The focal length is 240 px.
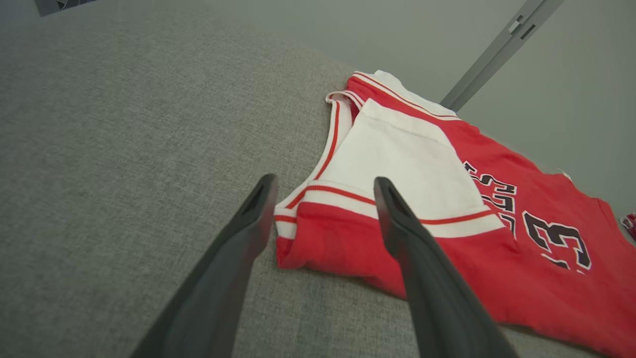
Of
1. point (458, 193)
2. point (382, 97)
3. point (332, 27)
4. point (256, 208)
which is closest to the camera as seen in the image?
point (256, 208)

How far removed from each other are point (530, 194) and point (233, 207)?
28.3cm

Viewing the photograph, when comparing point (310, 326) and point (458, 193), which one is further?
point (458, 193)

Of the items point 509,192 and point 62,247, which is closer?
point 62,247

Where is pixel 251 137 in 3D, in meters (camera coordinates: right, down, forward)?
(-0.044, -0.025, 0.163)

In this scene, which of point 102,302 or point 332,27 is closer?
point 102,302

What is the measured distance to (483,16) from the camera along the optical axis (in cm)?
48.2

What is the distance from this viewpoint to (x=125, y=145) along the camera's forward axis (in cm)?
13.0

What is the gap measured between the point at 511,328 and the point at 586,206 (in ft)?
0.87

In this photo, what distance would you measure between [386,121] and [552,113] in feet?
2.20

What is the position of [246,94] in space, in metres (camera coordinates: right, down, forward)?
(-0.055, -0.061, 0.188)

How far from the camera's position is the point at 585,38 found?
1.542 feet

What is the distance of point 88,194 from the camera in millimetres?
110

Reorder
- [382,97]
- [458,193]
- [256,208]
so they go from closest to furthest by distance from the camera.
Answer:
[256,208], [458,193], [382,97]

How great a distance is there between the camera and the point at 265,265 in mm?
120

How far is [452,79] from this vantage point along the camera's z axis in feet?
1.93

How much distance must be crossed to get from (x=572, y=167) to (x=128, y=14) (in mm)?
1048

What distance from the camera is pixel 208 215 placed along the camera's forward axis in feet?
0.41

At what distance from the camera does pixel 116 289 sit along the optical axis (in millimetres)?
95

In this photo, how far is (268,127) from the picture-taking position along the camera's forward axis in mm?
175

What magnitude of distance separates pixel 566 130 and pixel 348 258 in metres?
0.82

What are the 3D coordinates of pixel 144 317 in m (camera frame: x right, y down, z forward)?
(-0.067, 0.056, 0.093)

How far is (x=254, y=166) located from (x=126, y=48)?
141mm
